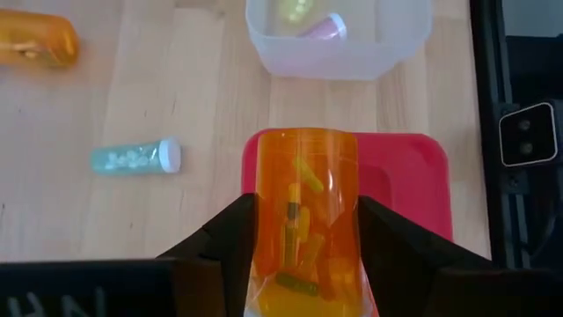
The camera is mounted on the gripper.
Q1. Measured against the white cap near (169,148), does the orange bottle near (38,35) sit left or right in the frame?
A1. left

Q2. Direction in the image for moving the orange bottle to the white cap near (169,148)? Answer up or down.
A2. down

